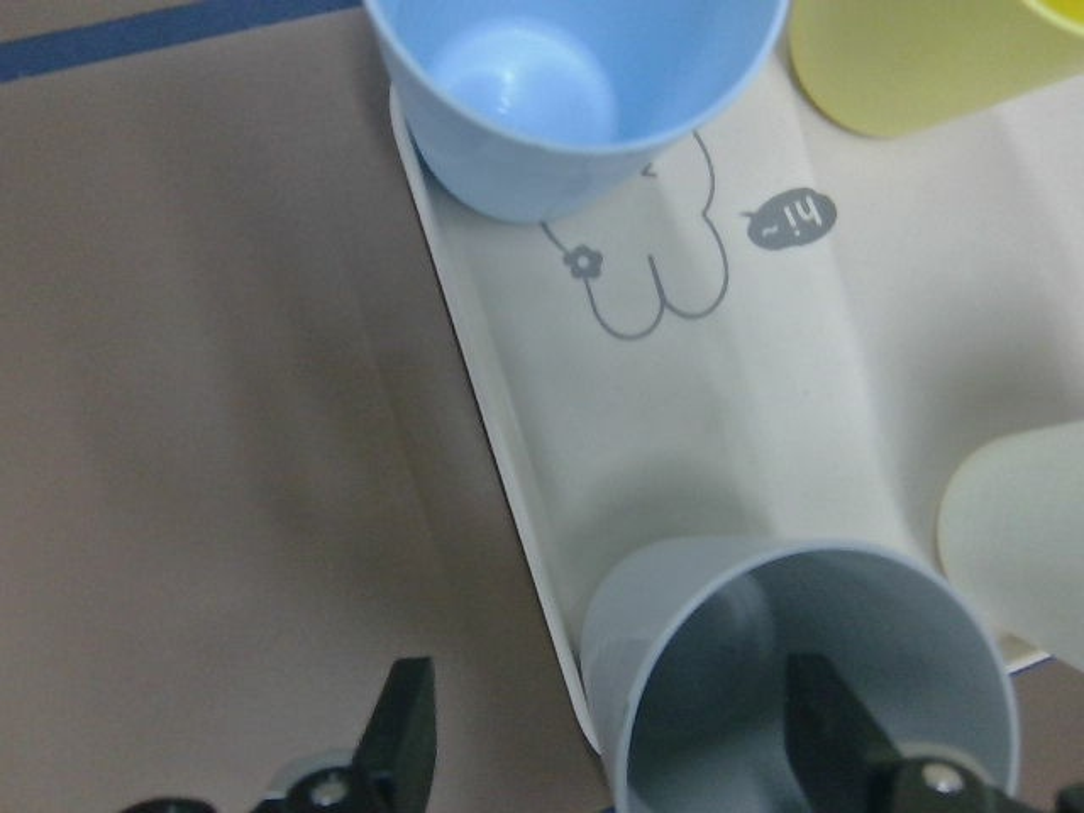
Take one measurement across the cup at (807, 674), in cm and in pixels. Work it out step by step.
True size ≈ 9.4 cm
Edge pixels: (583, 674), (1005, 674)
Size in the image = 1005 - 583 = 422 px
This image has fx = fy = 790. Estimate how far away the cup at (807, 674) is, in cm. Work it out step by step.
Depth = focal length · true size / size in the image = 790 · 9.4 / 422 = 17.6 cm
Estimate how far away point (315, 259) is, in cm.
20.9
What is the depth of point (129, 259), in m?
0.202
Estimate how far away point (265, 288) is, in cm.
20.7
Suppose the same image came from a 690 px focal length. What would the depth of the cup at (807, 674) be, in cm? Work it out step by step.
Depth = focal length · true size / size in the image = 690 · 9.4 / 422 = 15.4 cm
